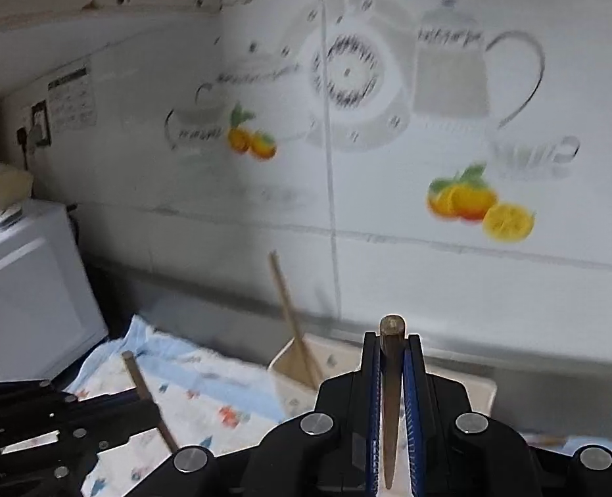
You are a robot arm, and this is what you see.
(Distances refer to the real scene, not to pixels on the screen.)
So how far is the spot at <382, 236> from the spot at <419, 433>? About 32.6cm
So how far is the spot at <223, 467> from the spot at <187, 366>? About 54.1cm
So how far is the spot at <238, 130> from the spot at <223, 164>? About 4.8cm
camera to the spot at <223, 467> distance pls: About 7.3cm
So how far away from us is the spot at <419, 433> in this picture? About 7.9cm
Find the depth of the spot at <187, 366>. About 57.3cm
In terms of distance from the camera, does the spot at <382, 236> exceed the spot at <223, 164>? No
